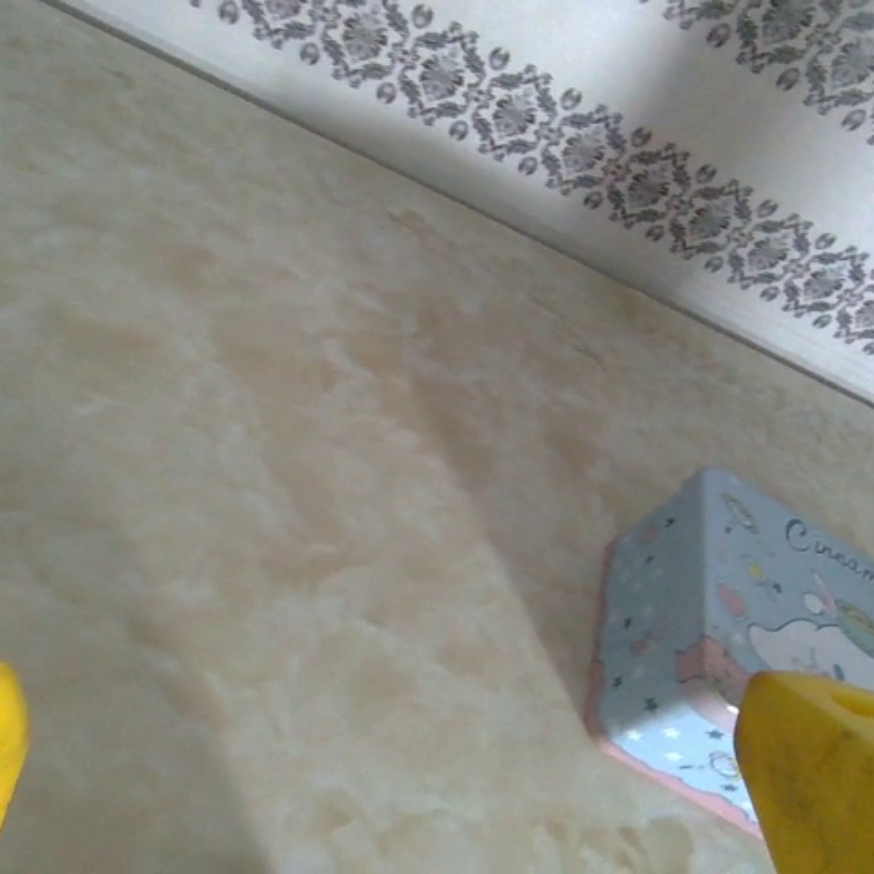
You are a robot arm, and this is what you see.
How far across, left or right, is the blue tin located at (752, 619) from the jaws? (in mm) Roughly is fine. Tell me briefly.
154 millimetres right, roughly.

What forward distance along the gripper's axis separates the fingertips from the blue tin located at (752, 619)? (in mm) Roughly is fine. Tell me briefly.
Looks like 165 millimetres.

